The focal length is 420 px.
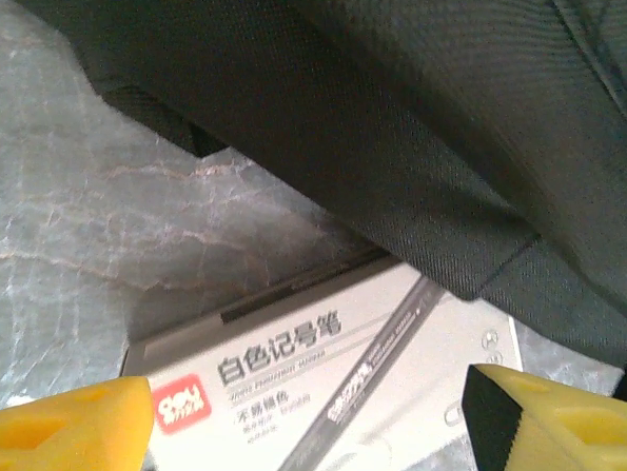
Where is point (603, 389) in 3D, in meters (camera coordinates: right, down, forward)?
(0.178, 0.095, 0.258)

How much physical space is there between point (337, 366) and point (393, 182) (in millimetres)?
68

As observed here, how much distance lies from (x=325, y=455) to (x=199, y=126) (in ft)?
0.403

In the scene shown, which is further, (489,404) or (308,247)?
(308,247)

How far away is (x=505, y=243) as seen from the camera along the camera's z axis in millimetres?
140

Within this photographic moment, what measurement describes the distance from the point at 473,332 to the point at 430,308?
0.083ft

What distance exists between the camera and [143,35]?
0.102m

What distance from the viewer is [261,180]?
16.3 centimetres

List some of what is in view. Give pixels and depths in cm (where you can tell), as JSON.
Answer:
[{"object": "bag", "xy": [391, 117]}, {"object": "pen box", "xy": [286, 370], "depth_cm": 14.0}]

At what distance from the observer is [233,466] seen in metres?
0.138

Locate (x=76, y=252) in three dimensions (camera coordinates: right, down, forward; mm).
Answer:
(-84, 6, 144)

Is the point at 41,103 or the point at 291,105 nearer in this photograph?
the point at 291,105

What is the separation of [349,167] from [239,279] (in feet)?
0.233

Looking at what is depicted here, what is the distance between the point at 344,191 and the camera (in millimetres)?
127

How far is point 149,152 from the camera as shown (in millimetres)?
147

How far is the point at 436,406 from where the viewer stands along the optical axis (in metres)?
0.167

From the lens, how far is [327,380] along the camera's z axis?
14.6 cm
